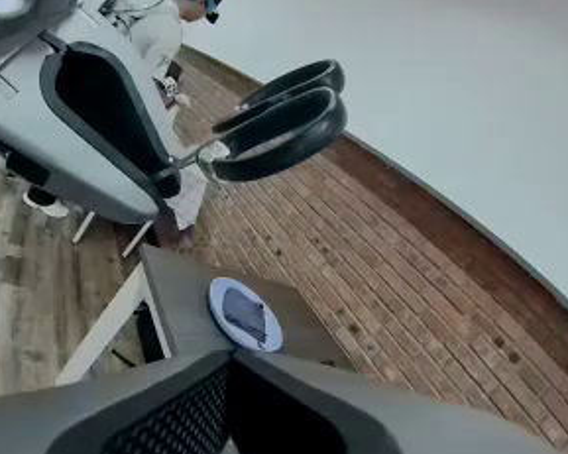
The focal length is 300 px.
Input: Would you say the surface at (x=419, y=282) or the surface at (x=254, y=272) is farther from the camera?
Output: The surface at (x=254, y=272).
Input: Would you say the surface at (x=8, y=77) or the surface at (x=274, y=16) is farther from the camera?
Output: The surface at (x=274, y=16).
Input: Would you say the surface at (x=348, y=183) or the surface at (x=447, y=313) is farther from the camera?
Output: The surface at (x=348, y=183).
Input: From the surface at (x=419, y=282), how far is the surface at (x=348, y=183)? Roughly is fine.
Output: 21 inches.
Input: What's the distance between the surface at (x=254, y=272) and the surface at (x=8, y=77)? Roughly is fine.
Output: 58 inches.
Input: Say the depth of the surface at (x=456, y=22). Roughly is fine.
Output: 44 inches.
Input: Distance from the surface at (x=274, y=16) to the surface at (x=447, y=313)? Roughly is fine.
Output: 85 inches.
